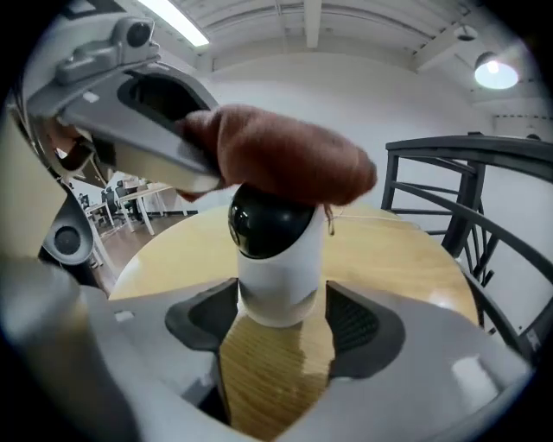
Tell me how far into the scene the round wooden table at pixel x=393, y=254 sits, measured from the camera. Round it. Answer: Roughly 15 cm
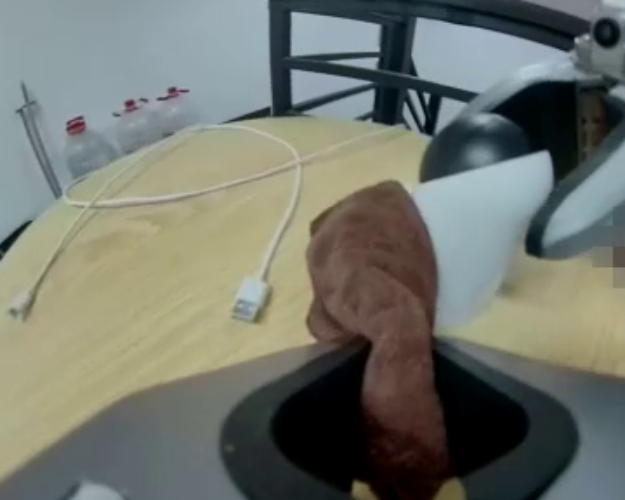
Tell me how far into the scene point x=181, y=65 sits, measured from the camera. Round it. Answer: Roughly 145 cm
